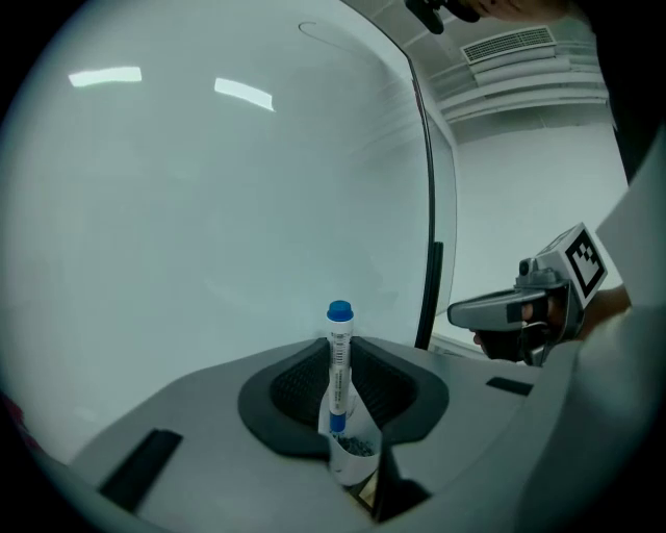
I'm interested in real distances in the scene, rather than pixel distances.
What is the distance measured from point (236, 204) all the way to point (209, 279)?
0.045m

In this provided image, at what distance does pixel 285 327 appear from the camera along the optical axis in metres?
0.104

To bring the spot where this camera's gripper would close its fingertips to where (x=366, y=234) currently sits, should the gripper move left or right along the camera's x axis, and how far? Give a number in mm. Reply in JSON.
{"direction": "right", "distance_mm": 23}

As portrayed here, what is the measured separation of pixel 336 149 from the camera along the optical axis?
0.378ft

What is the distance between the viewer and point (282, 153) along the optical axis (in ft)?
0.295

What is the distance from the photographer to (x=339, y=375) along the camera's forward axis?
0.104 m

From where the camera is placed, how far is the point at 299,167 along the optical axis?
98 millimetres

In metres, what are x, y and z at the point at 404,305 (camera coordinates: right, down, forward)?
(0.097, 0.056, 0.203)

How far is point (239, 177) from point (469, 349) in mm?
976

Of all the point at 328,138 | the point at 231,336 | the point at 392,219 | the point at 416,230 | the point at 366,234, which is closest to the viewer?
the point at 231,336

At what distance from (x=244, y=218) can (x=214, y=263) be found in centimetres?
3.1

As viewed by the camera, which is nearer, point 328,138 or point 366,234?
point 328,138

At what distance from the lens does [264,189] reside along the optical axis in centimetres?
8.7

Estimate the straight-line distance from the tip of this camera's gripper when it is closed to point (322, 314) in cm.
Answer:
2.5

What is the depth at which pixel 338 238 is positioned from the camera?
0.125 metres

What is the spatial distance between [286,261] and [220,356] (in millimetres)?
75

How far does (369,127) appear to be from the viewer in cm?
13.7

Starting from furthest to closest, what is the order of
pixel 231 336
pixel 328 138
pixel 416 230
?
pixel 416 230 > pixel 328 138 > pixel 231 336

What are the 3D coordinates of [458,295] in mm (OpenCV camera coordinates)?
(1135, 278, 1208)

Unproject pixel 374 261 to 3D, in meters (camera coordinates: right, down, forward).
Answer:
(0.040, -0.003, 0.155)

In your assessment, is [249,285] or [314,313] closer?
[249,285]

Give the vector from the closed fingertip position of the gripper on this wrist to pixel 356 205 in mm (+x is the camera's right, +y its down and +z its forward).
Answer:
(12, -106, 24)

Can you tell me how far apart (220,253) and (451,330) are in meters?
1.090

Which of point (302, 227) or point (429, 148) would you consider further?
point (429, 148)

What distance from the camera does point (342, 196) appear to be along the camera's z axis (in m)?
0.124

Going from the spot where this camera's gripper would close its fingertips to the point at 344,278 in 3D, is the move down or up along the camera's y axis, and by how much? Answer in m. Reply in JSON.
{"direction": "up", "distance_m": 0.042}

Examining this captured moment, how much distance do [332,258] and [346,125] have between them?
12.6cm
